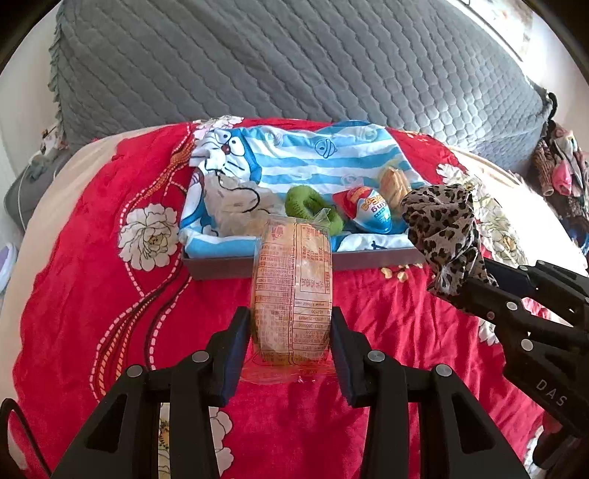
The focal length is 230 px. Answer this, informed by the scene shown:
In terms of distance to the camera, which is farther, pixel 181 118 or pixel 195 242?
pixel 181 118

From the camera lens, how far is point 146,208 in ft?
0.82

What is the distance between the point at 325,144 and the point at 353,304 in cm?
24.6

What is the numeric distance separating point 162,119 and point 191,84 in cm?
11.4

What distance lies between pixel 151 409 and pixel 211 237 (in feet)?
0.52

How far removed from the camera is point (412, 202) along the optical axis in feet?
0.43

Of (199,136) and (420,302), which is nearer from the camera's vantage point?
(420,302)

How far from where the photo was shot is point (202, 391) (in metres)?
0.06

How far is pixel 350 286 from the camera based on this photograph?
0.23 m

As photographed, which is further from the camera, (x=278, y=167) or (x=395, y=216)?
(x=278, y=167)

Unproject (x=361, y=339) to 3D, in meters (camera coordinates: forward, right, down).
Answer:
(0.087, 0.028, 0.042)

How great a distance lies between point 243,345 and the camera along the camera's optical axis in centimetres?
9.2

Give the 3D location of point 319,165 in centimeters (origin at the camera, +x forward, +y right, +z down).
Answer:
(35.0, 4.0, -11.8)

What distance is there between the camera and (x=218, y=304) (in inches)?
8.01

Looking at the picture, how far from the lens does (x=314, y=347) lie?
0.317 ft

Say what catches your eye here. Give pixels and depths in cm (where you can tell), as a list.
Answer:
- blue striped cartoon cloth [294,158]: 35.1 cm
- red flowered blanket [91,295]
- green hair tie [312,206]
- shallow grey tray [220,266]: 20.2 cm

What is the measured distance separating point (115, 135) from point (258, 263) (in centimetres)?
60.1

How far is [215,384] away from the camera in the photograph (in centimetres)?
6.2
